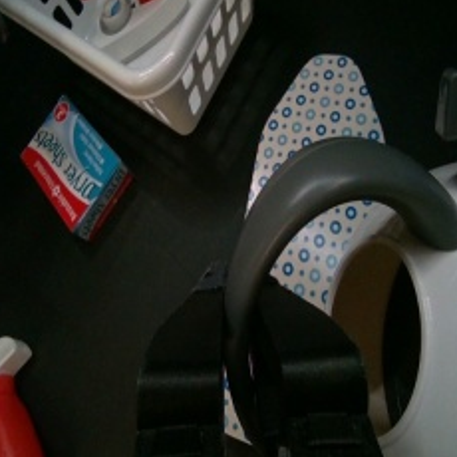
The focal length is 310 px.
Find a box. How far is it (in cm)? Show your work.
Pixel: (80, 173)
Endpoints: (39, 129), (108, 209)
Span in the image = sqrt((108 - 39)**2 + (209 - 129)**2) = 106 px
True span ~ 12.4 cm
Depth = focal length * true span / span in the image = 310 * 12.4 / 106 = 36.3 cm
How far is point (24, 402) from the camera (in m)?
0.337
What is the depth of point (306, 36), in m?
0.352
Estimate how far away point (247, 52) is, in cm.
36.6
